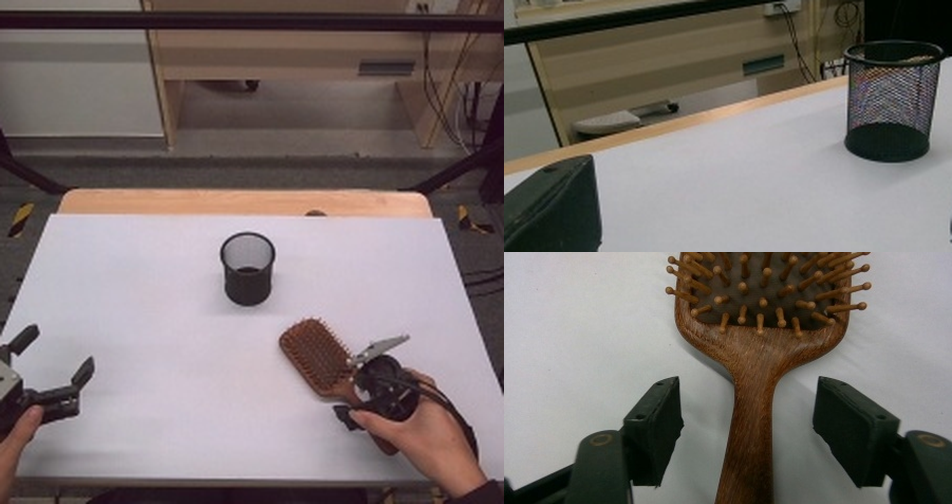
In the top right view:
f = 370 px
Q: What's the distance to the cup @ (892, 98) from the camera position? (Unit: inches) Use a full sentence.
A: The z-distance from the camera to the cup @ (892, 98) is 13.0in.
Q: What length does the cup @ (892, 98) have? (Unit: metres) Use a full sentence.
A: End to end, the cup @ (892, 98) spans about 0.126m.
